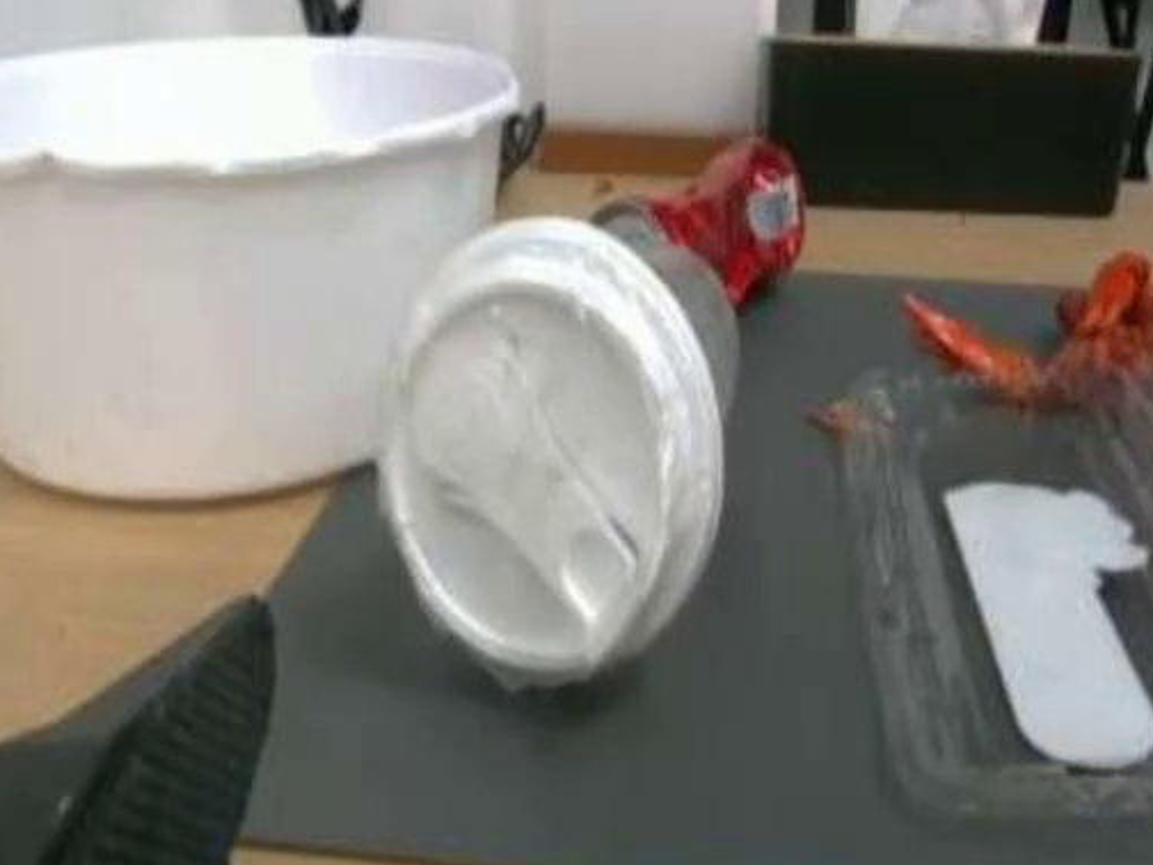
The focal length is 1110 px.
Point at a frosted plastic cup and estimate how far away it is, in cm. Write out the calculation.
Pixel: (559, 440)
Endpoints: (386, 420), (724, 488)
Apparent size = √((724 − 386)² + (488 − 420)²) = 345 px
Actual size ≈ 8.3 cm
Depth = focal length × actual size ÷ apparent size = 1110 × 8.3 ÷ 345 = 26.7 cm
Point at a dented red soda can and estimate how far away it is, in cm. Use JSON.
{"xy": [728, 213], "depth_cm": 50.3}
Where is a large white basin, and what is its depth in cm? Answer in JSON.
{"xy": [188, 248], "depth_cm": 33.2}
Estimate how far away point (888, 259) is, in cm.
61.7
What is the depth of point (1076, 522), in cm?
34.7
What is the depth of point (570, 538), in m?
0.265
